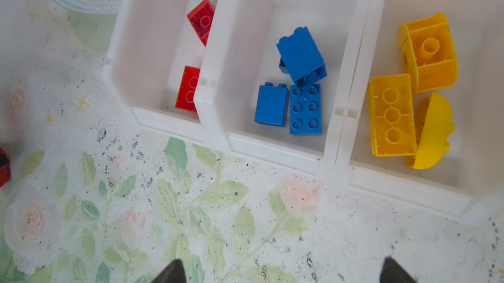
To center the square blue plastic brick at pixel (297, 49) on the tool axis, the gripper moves 11 millimetres right and 48 millimetres up.
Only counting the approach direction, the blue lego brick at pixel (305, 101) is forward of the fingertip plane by 175 millimetres.
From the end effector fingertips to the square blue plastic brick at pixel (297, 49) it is 173 millimetres.
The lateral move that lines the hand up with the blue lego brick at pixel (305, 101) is 21 millimetres right.
